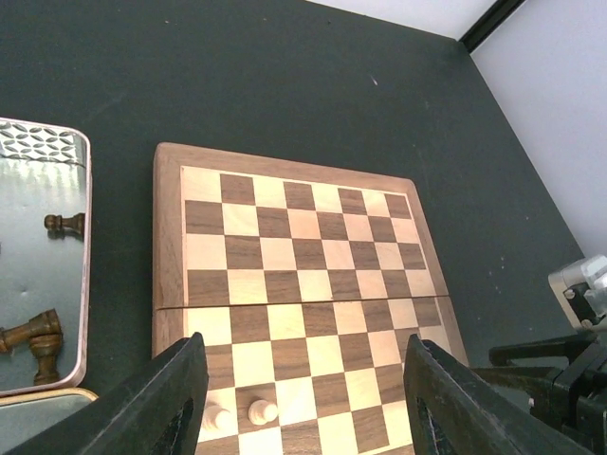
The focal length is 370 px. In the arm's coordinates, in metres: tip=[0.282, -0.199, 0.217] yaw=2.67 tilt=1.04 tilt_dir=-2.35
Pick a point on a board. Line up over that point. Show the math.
Board: at (302, 267)
Spot straight below the gripper: (171, 408)
Offset right in the picture ≈ 0.085 m
Offset up in the picture ≈ 0.114 m
Picture right, in the arm's axes = (cos(yaw), sin(yaw)) = (cos(2.67), sin(2.67)) = (-0.891, 0.454)
Picture up, in the arm's axes = (-sin(yaw), cos(yaw)) = (-0.454, -0.891)
Move = offset right · picture right + offset up · picture up = 0.085 · (-0.891, 0.454) + 0.114 · (-0.454, -0.891) = (-0.127, -0.063) m
Target = tip + move = (0.282, -0.199) + (-0.127, -0.063) = (0.155, -0.262) m
Length of the move = √((-0.127)² + (-0.063)²) = 0.142 m
Lined up already (within 0.02 m)? 0.142 ≥ 0.02, so no
